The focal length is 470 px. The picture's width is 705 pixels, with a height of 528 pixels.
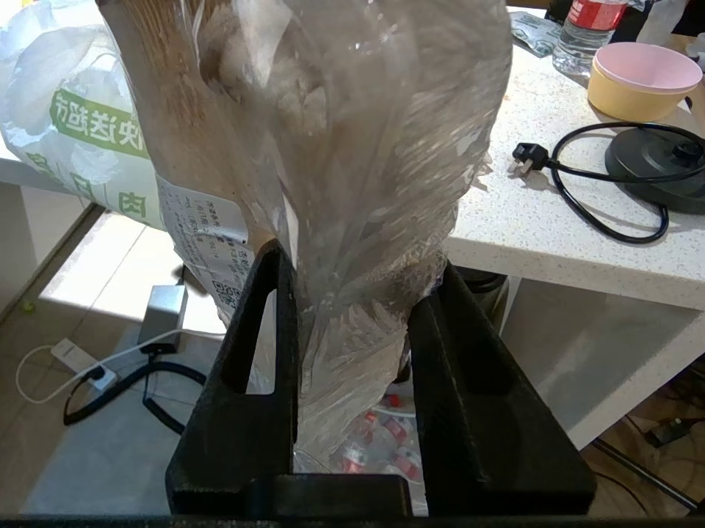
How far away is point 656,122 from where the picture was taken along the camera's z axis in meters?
0.596

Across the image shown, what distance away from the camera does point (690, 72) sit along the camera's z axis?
584 millimetres

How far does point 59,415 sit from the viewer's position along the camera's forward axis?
3.609ft

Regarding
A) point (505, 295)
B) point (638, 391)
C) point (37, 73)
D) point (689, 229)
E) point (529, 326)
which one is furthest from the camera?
point (505, 295)

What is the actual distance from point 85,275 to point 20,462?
22.02 inches

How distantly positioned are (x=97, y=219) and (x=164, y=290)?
0.446 metres

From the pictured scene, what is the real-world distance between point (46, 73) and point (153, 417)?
0.952 m

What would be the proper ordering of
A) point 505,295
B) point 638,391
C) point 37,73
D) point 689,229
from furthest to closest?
point 505,295 → point 638,391 → point 689,229 → point 37,73

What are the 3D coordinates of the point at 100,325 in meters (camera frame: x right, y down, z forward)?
(-0.712, 0.172, 1.267)

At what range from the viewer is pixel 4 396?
111.6 centimetres

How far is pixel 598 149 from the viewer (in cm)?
56.2

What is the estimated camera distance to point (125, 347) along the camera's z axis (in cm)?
122.6

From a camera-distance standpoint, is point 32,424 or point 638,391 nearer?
point 638,391

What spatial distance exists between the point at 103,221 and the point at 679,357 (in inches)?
62.24

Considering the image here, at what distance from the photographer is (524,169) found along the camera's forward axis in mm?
519

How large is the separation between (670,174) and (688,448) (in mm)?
1072

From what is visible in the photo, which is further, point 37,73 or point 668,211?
point 668,211

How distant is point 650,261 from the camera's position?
0.458 m

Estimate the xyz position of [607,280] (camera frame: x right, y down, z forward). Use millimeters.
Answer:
(236, 15, 462)

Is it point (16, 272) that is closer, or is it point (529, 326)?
point (529, 326)

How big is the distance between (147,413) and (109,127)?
0.967 m

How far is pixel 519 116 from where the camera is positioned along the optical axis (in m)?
0.599

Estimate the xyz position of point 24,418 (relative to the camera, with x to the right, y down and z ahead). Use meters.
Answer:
(-0.809, 0.382, 1.087)
